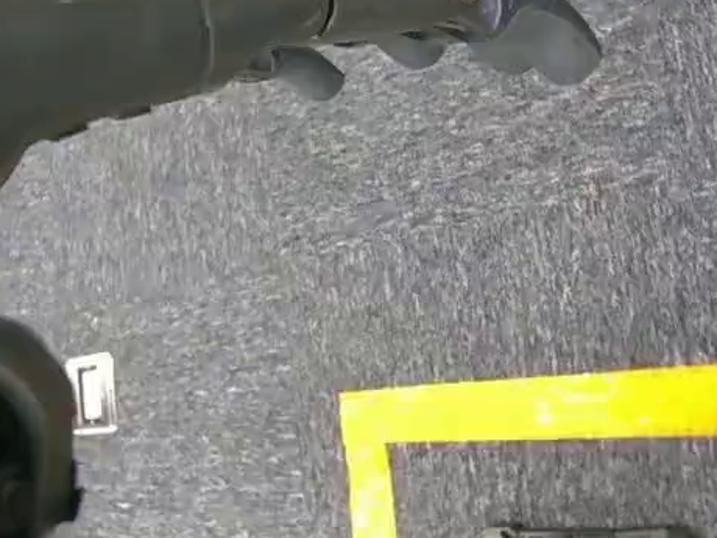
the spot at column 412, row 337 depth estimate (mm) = 704
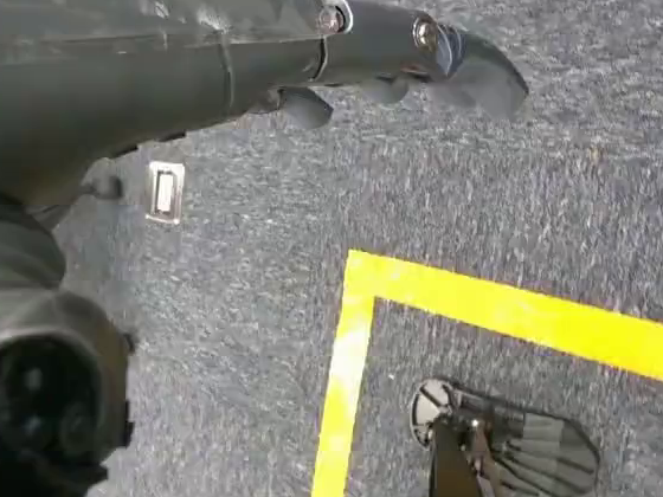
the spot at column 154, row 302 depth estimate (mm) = 1097
